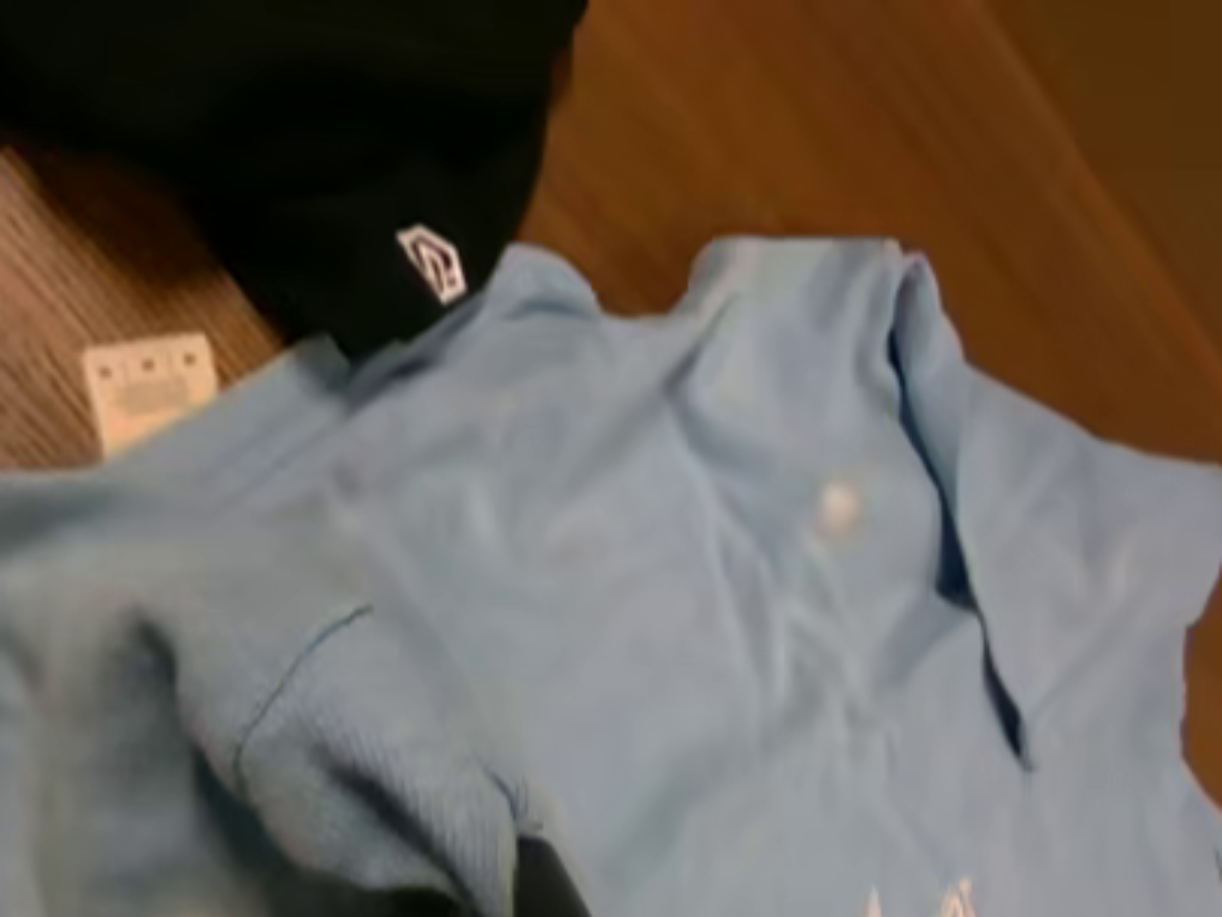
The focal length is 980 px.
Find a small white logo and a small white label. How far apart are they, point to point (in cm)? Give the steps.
Small white logo: pixel (429, 254), depth ~ 22.2 cm
Small white label: pixel (149, 375), depth ~ 20.5 cm
Offset in the image plane ~ 6.5 cm
Depth offset = 22.2 - 20.5 = 1.7 cm
Distance = sqrt(offset in the image plane**2 + depth offset**2) = sqrt(6.5**2 + 1.7**2) = 6.7 cm
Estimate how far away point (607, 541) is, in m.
0.248
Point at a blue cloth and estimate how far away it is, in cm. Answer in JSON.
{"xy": [680, 589], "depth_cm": 25.4}
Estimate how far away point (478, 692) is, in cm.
22.1
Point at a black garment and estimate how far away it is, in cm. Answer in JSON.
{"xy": [336, 119], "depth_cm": 20.9}
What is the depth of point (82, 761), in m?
0.160
